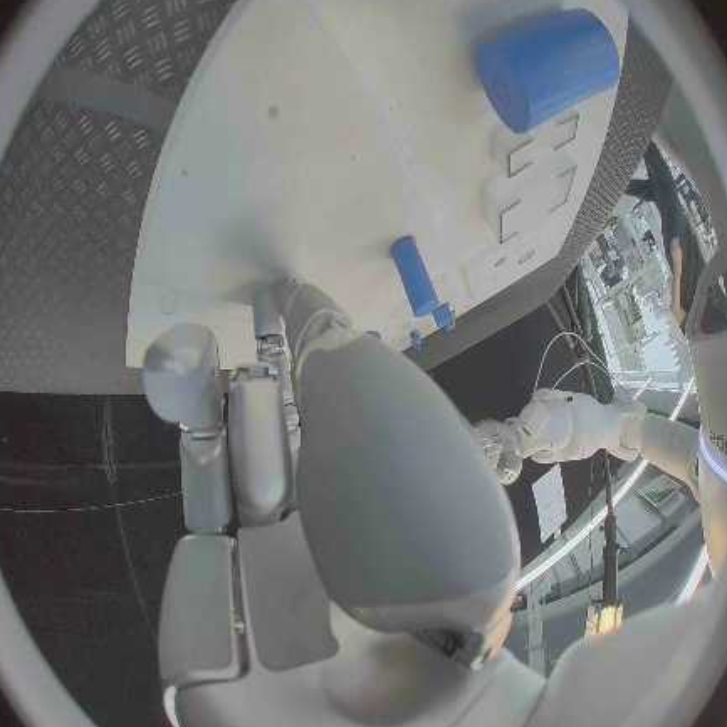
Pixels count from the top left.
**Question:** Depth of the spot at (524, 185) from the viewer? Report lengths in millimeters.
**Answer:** 105 millimeters.

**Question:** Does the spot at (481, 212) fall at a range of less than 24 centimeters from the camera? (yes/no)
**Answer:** Yes.

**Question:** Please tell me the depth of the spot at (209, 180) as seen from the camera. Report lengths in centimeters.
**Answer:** 6.2 centimeters.

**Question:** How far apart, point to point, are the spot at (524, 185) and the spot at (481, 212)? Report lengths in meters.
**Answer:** 0.038 meters.

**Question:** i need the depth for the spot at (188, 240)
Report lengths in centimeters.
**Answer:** 7.8 centimeters.

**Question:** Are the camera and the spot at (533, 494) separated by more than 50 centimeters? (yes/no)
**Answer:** Yes.

